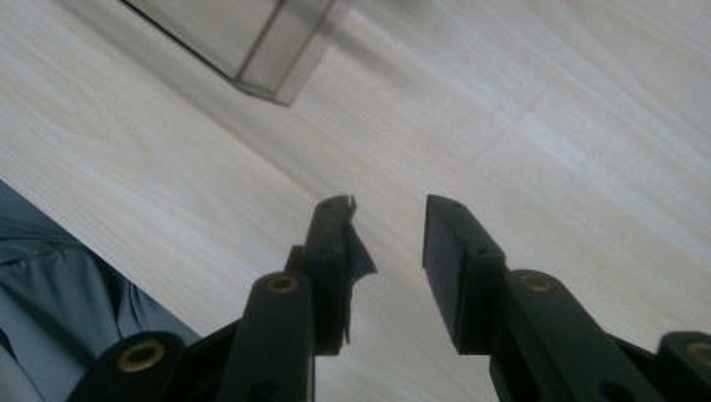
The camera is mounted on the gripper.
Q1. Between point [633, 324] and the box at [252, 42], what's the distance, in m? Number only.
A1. 0.240

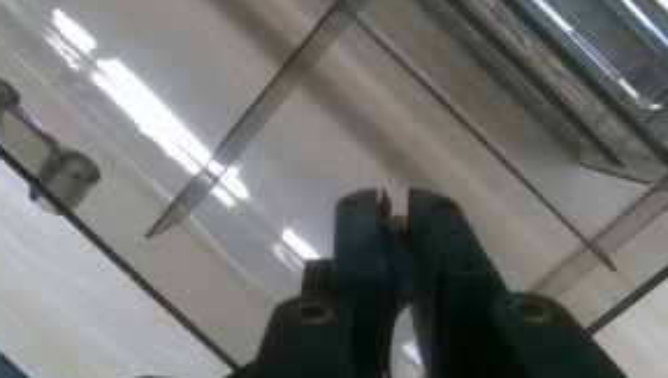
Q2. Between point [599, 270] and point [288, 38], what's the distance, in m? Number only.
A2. 0.127

